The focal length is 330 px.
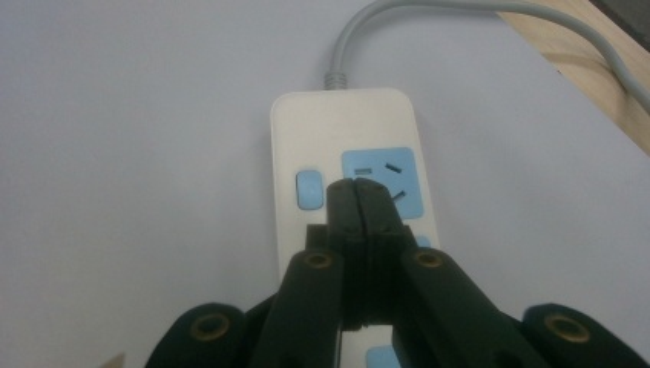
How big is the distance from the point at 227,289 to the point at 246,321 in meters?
0.110

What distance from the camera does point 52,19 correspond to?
19.7 centimetres

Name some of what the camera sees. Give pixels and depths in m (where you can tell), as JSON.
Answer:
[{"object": "blue socket", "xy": [384, 180]}, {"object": "small blue switch", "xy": [307, 189], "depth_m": 0.149}]

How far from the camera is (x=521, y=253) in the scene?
0.179m

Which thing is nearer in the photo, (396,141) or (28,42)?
(396,141)

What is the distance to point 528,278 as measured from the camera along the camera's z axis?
0.576 feet

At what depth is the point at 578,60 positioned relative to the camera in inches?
9.46

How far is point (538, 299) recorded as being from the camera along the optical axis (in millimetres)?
173

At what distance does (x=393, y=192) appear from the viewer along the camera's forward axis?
0.495 ft

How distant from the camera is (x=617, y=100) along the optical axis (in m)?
0.237

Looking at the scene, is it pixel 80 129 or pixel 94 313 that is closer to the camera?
pixel 94 313

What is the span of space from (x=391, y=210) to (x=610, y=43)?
278mm

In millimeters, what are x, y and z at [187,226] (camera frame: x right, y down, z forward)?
(-69, 22, 169)

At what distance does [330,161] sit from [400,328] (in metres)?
0.090

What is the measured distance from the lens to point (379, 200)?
0.103m

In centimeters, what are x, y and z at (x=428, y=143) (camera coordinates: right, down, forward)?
(6.0, -2.3, 19.3)

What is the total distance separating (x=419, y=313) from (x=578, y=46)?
276 millimetres

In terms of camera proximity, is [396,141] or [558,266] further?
[558,266]
